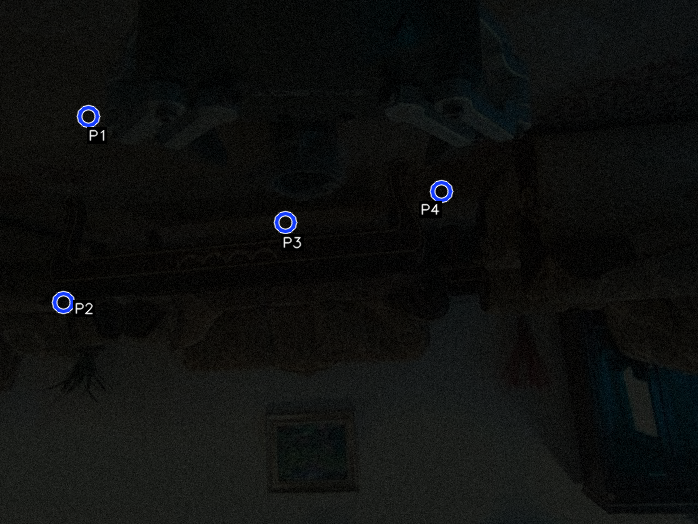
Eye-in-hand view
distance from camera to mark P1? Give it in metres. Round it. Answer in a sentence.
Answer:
By my estimate, mark P1 is 1.3m from the camera.
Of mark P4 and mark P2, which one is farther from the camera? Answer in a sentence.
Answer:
When mark P2 and mark P4 are compared by camera distance, the farther is mark P4.
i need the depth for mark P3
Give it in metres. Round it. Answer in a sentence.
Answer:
The range from the camera to mark P3 is 2.7m.
